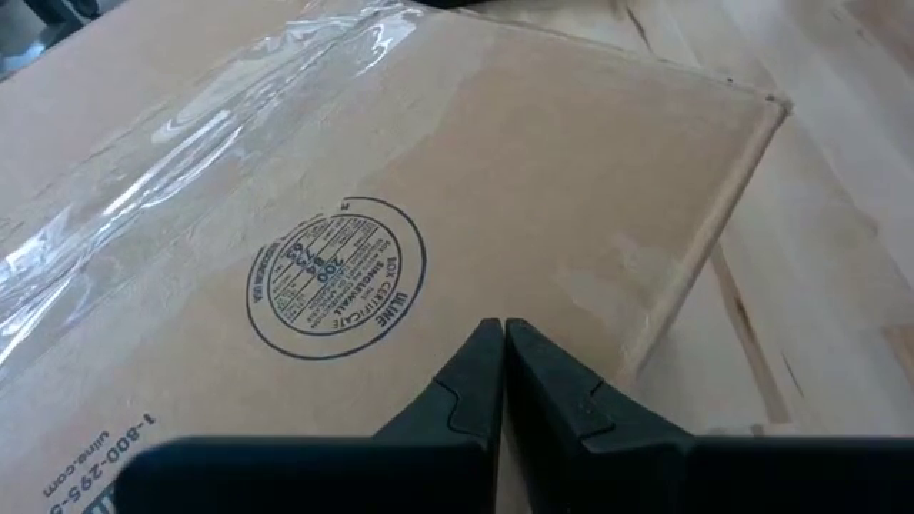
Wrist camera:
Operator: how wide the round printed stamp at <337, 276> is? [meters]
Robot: 0.05
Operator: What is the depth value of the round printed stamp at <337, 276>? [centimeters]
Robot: 13
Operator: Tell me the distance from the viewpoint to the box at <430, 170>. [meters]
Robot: 0.15
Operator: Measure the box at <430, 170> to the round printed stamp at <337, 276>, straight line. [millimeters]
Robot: 44
